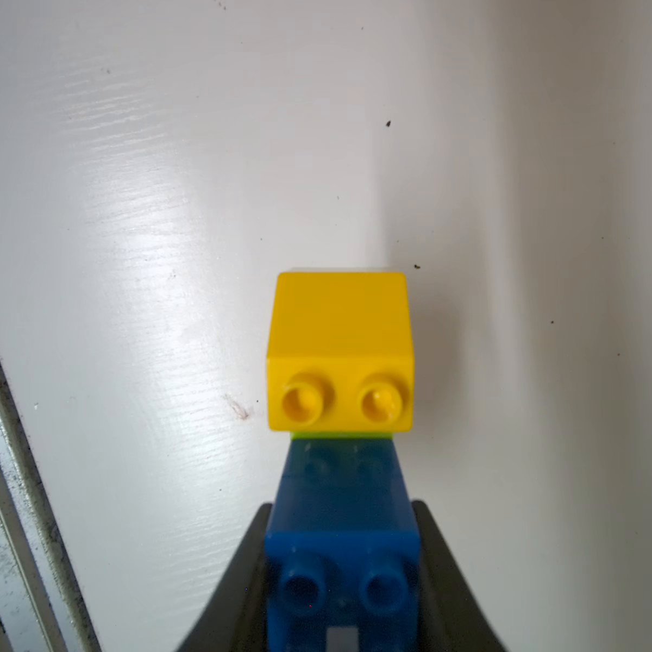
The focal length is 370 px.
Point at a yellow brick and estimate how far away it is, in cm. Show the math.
Location: (338, 340)
Opposite edges: (268, 352), (412, 352)
Size in the image = 412 − 268 = 144 px
Actual size ≈ 3.3 cm
Distance = focal length × actual size ÷ size in the image = 370 × 3.3 ÷ 144 = 8.5 cm
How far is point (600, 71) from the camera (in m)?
0.186
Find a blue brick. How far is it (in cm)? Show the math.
Location: (342, 537)
Opposite edges: (264, 545), (419, 545)
Size in the image = 419 − 264 = 155 px
Actual size ≈ 3.0 cm
Distance = focal length × actual size ÷ size in the image = 370 × 3.0 ÷ 155 = 7.2 cm
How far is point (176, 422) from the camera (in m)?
0.200
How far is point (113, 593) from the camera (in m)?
0.215
